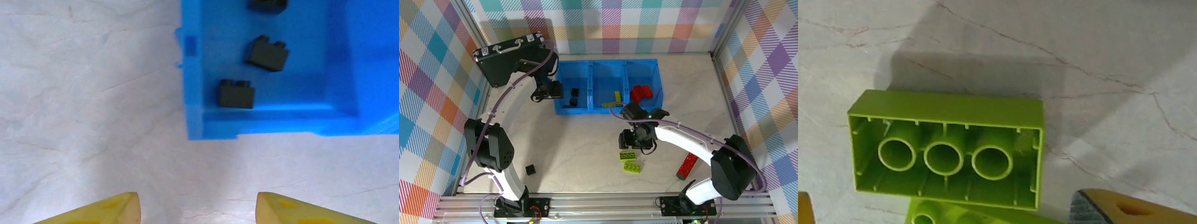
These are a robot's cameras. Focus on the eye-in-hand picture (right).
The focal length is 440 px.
Q1. Find the depth of the upturned lime plate located at (x=947, y=151).
A1. Its depth is about 15.0 cm.

Q2. How far laterally do the gripper fingers have to travel to be aligned with the upturned lime plate located at (x=947, y=151)?
A2. Something like 0.2 cm right.

